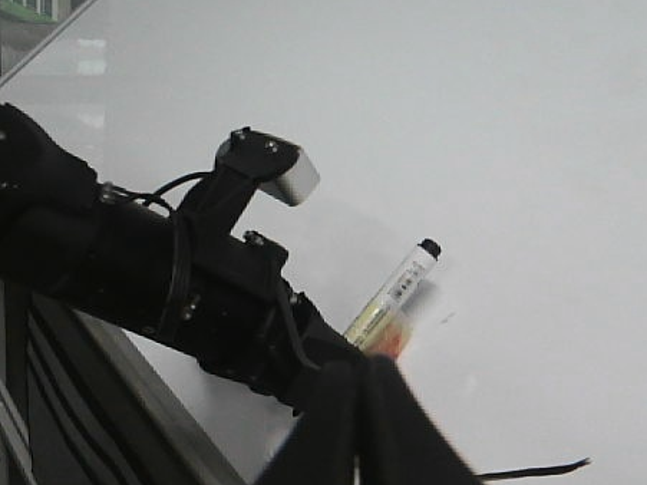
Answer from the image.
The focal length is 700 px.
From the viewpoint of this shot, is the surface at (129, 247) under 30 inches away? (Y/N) Y
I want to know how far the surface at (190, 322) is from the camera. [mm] 331 millimeters or so.
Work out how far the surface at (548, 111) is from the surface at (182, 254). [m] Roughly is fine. They're about 0.28 meters apart.
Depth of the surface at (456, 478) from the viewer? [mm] Close to 78 millimeters.
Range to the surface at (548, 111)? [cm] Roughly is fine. About 47 centimeters from the camera.
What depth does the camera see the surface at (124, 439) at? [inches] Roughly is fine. 25 inches.
